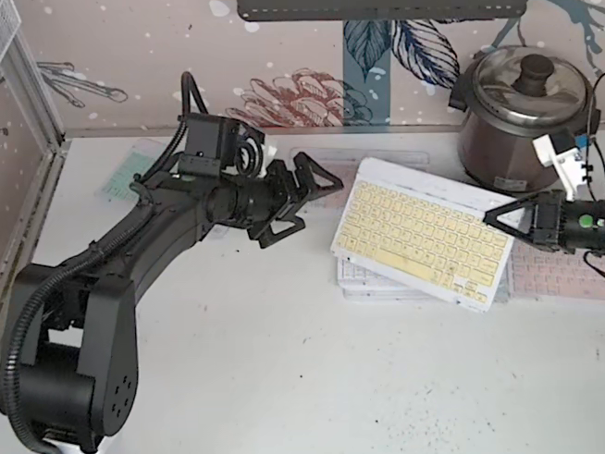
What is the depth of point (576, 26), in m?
1.12
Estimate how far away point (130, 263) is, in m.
0.57
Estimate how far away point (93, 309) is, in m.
0.52
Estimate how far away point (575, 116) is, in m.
1.02
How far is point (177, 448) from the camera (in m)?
0.88
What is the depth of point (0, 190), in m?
1.17
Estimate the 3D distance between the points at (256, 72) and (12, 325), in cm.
74.0
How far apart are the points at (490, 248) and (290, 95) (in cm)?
53.3
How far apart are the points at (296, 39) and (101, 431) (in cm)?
77.2
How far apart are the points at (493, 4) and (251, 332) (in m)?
0.58
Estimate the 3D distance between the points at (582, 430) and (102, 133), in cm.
95.3
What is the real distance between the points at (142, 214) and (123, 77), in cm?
62.4
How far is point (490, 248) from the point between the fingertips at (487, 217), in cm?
3.9
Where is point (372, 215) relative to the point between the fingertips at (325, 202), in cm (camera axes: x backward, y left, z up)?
-0.3, -6.5, -1.8
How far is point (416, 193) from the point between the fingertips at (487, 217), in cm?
10.4
